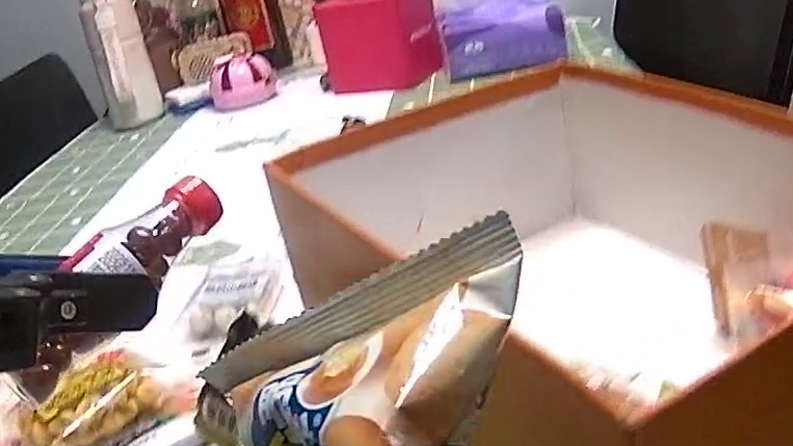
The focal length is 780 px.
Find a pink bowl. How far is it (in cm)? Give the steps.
Location: (239, 82)
Endpoints: (210, 86), (275, 73)
Size in pixels = √((275 − 210)² + (86 − 73)²) = 66 px
True size ≈ 8.9 cm
Distance = focal length × true size / size in pixels = 780 × 8.9 / 66 = 105.2 cm
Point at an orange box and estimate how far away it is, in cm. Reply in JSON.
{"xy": [608, 172], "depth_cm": 48.6}
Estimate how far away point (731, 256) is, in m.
0.339
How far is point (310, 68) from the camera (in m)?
1.160
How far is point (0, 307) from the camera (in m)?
0.163
